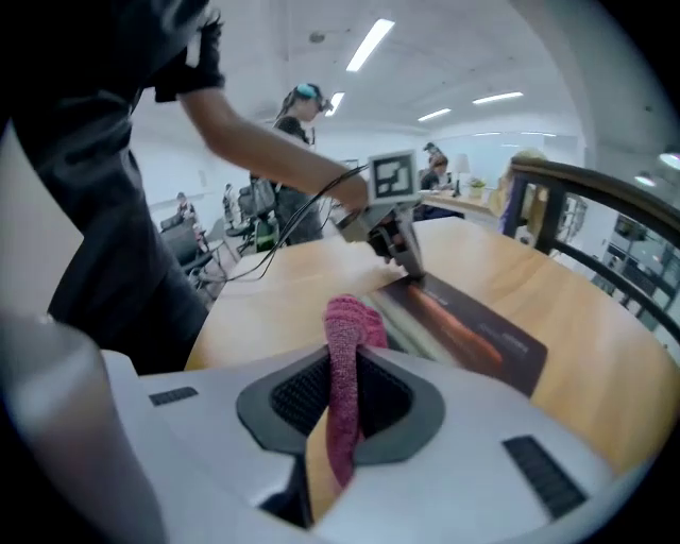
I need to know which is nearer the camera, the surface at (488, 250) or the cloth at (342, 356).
The cloth at (342, 356)
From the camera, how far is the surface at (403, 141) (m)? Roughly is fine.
4.28 meters
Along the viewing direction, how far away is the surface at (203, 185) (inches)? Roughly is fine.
128 inches
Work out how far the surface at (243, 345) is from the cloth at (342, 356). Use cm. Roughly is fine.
17 centimeters
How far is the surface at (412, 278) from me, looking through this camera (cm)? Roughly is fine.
26 centimeters
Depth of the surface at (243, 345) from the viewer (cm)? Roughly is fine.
18 centimeters
